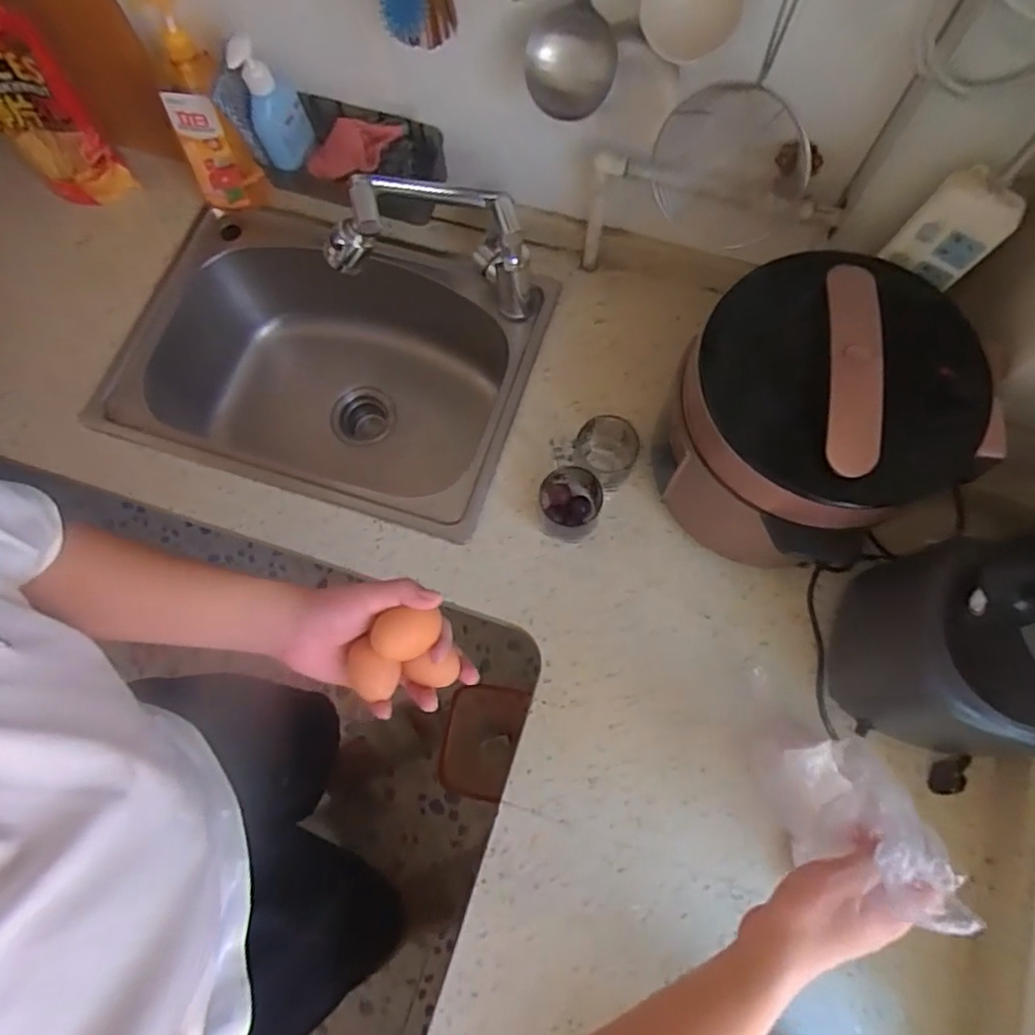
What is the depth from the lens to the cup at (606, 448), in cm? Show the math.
Edge pixels: (583, 425), (633, 468)
Physical span across the view ~ 8.2 cm
Span in pixels = sqrt((633 - 583)**2 + (468 - 425)**2) = 66 px
Focal length ~ 640 px
Distance = focal length * physical span / span in pixels = 640 * 8.2 / 66 = 79.5 cm
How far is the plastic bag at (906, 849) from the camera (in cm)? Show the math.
Edge pixels: (820, 741), (962, 937)
Physical span across the view ~ 17.9 cm
Span in pixels = sqrt((962 - 820)**2 + (937 - 741)**2) = 242 px
Distance = focal length * physical span / span in pixels = 640 * 17.9 / 242 = 47.3 cm
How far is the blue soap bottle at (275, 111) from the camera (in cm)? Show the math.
Edge pixels: (236, 35), (295, 172)
Physical span across the view ~ 17.6 cm
Span in pixels = sqrt((295 - 236)**2 + (172 - 35)**2) = 149 px
Distance = focal length * physical span / span in pixels = 640 * 17.6 / 149 = 75.6 cm
